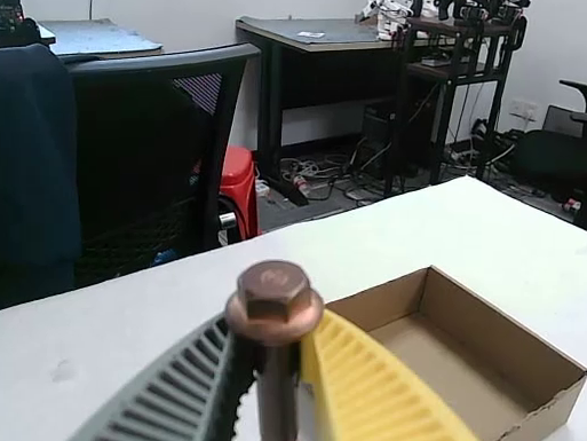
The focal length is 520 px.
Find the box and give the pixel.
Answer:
(536,406)

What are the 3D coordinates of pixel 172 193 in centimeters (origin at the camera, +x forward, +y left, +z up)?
(80.0, 18.7, 4.3)

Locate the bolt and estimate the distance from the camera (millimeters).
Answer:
(276, 308), 111 millimeters

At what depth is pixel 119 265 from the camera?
2.644 feet

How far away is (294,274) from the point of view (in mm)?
113

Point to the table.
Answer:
(507,239)

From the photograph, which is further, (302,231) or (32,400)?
(302,231)

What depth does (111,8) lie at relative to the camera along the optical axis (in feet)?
7.002

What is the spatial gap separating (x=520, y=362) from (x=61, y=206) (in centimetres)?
43.9

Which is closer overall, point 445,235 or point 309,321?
point 309,321

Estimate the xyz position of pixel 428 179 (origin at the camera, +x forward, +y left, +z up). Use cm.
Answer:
(277.9, -73.2, 22.3)

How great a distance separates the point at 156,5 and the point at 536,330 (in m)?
2.190

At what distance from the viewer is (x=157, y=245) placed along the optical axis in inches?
33.41

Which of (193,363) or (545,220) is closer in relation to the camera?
(193,363)

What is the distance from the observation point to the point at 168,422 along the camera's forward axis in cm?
8.3

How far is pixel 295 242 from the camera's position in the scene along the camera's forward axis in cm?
60.3

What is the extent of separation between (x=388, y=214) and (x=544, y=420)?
363mm

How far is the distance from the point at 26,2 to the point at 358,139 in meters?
1.930

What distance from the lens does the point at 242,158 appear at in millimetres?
1774

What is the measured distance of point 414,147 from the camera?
9.141ft
